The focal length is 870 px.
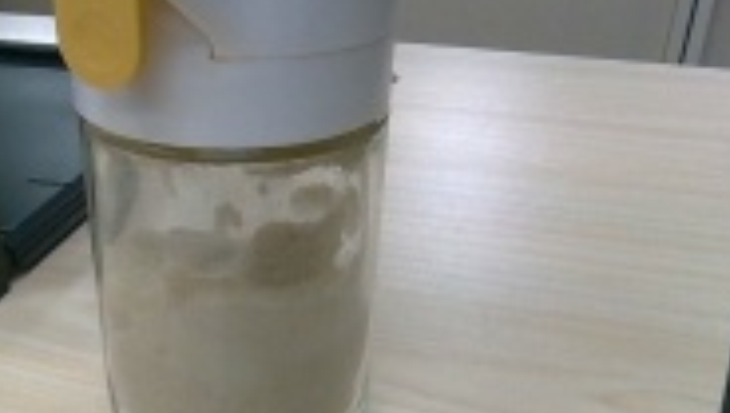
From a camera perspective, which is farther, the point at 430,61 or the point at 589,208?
the point at 430,61

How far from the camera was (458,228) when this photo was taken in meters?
0.30

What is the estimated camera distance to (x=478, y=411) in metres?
0.20

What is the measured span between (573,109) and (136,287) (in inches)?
12.14

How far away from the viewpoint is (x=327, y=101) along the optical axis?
0.454 ft

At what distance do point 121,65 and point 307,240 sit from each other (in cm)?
4.5

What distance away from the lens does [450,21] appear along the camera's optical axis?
156.4 cm

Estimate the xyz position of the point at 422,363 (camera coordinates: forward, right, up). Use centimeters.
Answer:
(22.1, 1.4, -4.0)

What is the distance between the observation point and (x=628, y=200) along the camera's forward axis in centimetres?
32.7

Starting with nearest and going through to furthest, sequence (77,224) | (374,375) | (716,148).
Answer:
(374,375), (77,224), (716,148)

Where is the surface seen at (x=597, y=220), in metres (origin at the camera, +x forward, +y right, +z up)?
(0.308, 0.078, -0.006)

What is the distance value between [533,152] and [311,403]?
224mm

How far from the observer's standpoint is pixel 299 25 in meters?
0.13

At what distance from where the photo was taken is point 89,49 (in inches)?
4.80

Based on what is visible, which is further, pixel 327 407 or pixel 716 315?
pixel 716 315

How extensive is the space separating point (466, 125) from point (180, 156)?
0.883 feet

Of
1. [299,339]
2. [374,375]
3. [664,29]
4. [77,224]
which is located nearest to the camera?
[299,339]

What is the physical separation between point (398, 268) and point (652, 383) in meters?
0.08

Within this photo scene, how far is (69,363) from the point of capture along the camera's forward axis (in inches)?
8.21

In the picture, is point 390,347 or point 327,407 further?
point 390,347

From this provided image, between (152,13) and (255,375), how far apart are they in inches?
2.67

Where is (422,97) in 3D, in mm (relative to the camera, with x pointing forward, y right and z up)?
(428, 26, 51)

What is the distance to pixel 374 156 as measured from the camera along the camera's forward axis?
0.16 meters
